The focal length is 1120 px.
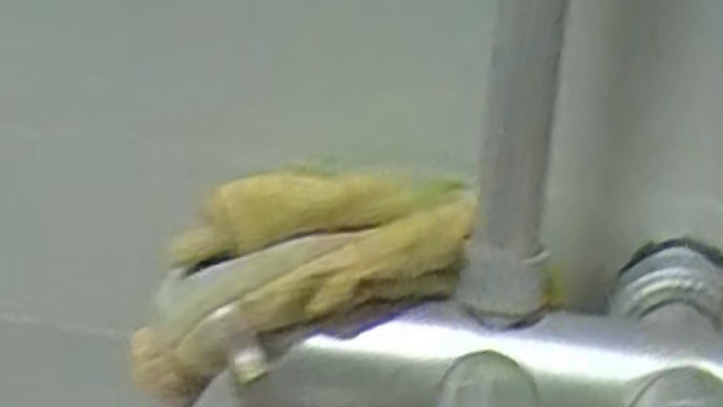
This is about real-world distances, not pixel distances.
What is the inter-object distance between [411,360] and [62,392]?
0.25 metres

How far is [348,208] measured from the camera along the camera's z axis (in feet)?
1.40

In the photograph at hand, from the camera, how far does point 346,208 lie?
0.43 metres

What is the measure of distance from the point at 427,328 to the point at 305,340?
0.05 metres

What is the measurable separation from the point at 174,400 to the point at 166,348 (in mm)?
35

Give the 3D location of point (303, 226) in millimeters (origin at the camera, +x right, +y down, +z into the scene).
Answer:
(-22, 9, 427)

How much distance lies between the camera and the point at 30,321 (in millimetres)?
597

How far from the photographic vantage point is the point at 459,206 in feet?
1.42

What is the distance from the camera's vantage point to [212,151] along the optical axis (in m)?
0.57

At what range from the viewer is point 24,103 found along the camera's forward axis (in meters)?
0.56

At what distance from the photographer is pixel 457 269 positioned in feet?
1.43

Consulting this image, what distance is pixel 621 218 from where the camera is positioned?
0.52 metres

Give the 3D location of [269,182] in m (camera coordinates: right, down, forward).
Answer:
(-0.035, -0.008, 0.424)

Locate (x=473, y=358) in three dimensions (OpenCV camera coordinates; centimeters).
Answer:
(4.2, 5.9, 42.4)

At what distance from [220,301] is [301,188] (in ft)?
0.17

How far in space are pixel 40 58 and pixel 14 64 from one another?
31 millimetres

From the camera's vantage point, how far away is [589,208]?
0.51 metres
